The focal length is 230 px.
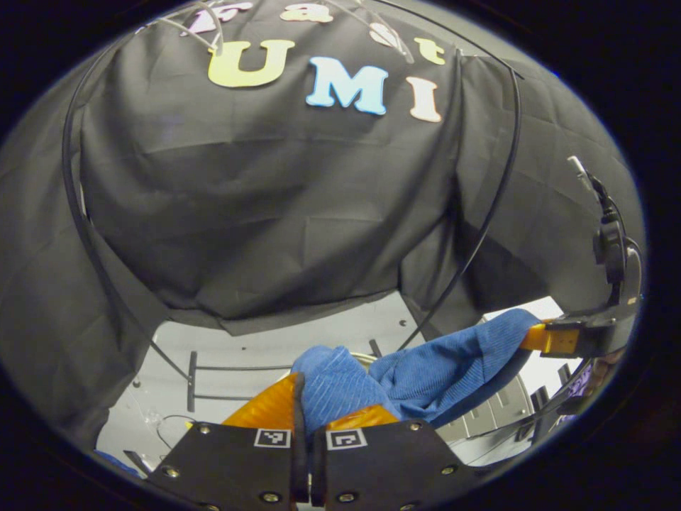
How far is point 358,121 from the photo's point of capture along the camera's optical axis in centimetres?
82.9

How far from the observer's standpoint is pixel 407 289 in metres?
1.505

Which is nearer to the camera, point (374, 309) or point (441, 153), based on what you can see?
point (441, 153)

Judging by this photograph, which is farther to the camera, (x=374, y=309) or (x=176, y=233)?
(x=374, y=309)

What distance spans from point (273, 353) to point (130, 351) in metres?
0.684

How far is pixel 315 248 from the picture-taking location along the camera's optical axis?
107.4cm

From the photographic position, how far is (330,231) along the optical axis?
3.476 ft

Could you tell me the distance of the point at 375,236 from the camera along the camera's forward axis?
1181 millimetres

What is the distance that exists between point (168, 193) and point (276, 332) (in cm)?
87.7

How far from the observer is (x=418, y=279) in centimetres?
148.4

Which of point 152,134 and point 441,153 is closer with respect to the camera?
point 152,134

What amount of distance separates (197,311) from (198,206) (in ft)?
2.102

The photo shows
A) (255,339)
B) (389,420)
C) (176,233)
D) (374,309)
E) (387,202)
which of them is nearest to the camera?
(389,420)

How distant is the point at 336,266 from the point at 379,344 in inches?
20.64

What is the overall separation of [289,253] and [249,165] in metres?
0.486

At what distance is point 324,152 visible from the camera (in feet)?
2.825

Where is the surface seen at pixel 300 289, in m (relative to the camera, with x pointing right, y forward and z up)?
(-0.206, 1.150, -0.199)

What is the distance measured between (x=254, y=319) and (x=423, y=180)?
4.043 ft

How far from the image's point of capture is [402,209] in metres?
1.165

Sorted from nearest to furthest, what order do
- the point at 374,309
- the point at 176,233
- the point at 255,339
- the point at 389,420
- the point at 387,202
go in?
the point at 389,420 < the point at 176,233 < the point at 255,339 < the point at 387,202 < the point at 374,309

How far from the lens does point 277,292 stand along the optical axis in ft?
3.607

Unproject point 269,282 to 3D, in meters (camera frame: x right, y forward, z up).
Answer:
(-0.346, 1.069, -0.150)

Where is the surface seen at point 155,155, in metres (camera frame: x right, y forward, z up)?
(-0.679, 0.563, 0.446)
